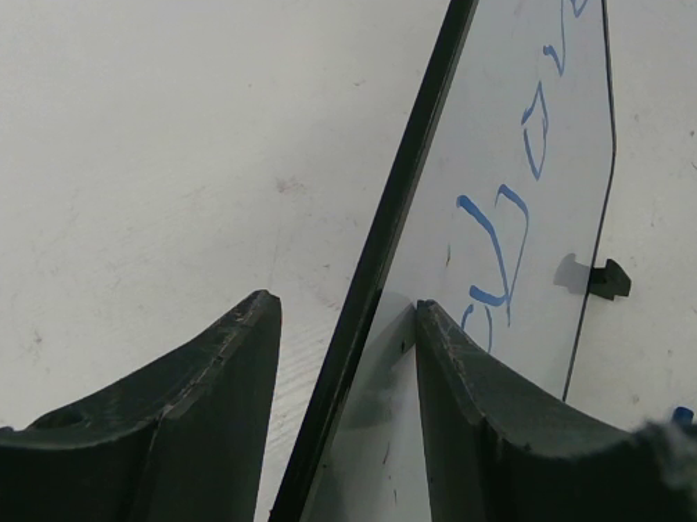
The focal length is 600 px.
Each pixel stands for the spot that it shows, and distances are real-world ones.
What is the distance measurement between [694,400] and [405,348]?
13.58 inches

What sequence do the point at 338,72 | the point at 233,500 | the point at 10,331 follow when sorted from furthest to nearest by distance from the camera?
the point at 338,72, the point at 10,331, the point at 233,500

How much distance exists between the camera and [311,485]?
11.9cm

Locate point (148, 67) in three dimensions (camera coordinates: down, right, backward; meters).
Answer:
(-0.151, -0.155, -0.463)

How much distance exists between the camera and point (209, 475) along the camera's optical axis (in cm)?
8.7

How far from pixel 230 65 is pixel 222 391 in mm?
418

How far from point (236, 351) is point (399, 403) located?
0.062 metres

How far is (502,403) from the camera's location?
0.266 feet

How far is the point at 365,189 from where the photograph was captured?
1.443ft

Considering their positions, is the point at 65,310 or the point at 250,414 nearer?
the point at 250,414

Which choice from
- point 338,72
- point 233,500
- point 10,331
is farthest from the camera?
point 338,72

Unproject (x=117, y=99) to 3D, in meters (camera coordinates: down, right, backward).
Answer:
(-0.123, -0.175, -0.454)

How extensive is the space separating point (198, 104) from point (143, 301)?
0.155m

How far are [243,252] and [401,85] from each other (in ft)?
0.595

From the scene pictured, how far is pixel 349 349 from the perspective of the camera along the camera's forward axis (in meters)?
0.126

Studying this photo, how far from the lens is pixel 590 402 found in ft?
1.316

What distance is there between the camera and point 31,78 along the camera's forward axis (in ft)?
1.496

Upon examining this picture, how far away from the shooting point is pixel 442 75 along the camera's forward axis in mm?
146

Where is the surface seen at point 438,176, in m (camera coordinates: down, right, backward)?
(-0.022, 0.023, -0.153)

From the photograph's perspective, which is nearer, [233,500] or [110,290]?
[233,500]

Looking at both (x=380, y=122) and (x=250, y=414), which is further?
(x=380, y=122)

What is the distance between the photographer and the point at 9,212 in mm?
424
